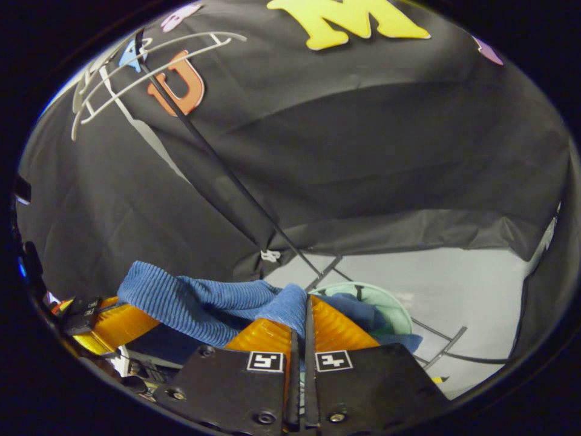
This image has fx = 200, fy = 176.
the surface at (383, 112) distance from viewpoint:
43.1 cm
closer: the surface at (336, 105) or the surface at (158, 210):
The surface at (336, 105)
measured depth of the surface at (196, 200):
77.2 cm
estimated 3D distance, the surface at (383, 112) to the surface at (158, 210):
94.8 cm
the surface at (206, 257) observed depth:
103.5 cm
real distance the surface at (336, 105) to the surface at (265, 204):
61.2 cm
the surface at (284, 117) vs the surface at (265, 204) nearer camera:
The surface at (284, 117)
